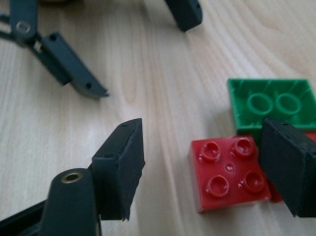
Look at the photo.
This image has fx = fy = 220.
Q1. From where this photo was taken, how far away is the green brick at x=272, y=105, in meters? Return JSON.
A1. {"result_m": 0.097}

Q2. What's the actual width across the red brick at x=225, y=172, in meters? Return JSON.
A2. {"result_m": 0.029}

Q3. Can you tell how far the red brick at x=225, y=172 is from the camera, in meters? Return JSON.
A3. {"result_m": 0.099}

